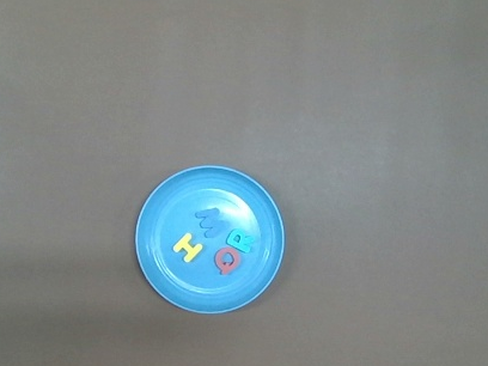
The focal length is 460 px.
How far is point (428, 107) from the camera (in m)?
0.63
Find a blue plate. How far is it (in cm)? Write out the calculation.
Pixel: (208, 229)
Opposite edges: (135, 239), (284, 239)
Size in the image = 284 - 135 = 149 px
Physical size ≈ 19.8 cm
Distance from the camera = focal length * physical size / size in the image = 460 * 19.8 / 149 = 61.1 cm
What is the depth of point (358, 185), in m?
0.64
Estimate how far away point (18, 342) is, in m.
0.65
